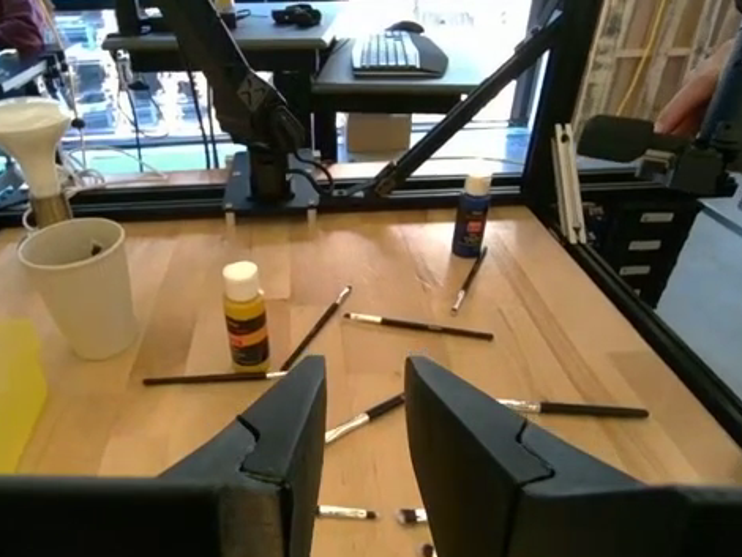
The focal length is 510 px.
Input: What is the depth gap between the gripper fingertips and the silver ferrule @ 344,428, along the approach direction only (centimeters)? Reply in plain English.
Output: 23.4 centimetres or so.
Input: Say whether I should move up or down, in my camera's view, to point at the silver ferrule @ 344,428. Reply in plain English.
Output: Go down.
